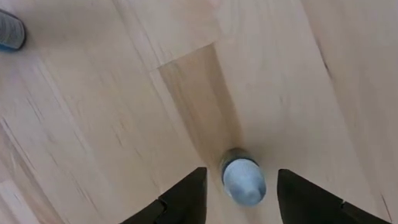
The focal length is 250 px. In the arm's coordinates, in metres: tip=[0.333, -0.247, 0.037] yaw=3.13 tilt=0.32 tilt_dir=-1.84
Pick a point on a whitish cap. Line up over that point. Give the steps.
Whitish cap: pixel (244, 178)
Where the gripper would land: (246, 181)
Error right in the picture ~ -0.003 m
Error up in the picture ~ 0.005 m
Picture right, in the arm's axes = (cos(yaw), sin(yaw)) = (cos(3.13), sin(3.13)) = (-1.000, 0.012)
Picture up, in the arm's axes = (-sin(yaw), cos(yaw)) = (-0.012, -1.000)
Move = error right * picture right + error up * picture up = -0.003 * (-1.000, 0.012) + 0.005 * (-0.012, -1.000) = (0.003, -0.005) m
Target = tip + move = (0.333, -0.247) + (0.003, -0.005) = (0.336, -0.252) m
Length of the move = sqrt(0.003**2 + (-0.005)**2) = 0.006 m
Lined up before moving (within 0.02 m)? 0.006 < 0.02, so yes
